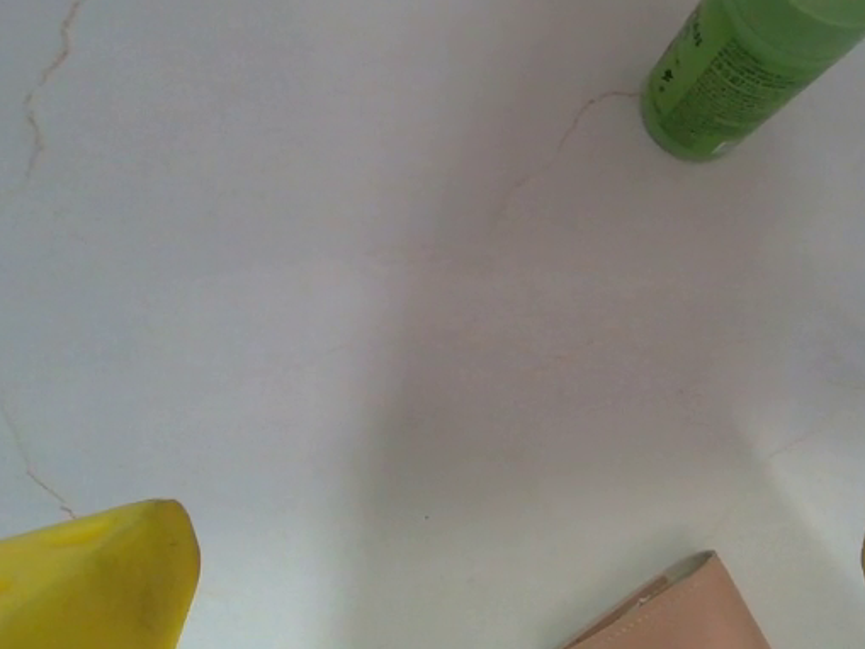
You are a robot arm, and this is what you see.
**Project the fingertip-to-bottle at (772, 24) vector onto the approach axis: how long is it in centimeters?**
14.4

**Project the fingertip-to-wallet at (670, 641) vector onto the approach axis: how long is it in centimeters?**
8.6

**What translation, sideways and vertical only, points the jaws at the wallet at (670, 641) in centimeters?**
5.1 right, 14.0 down

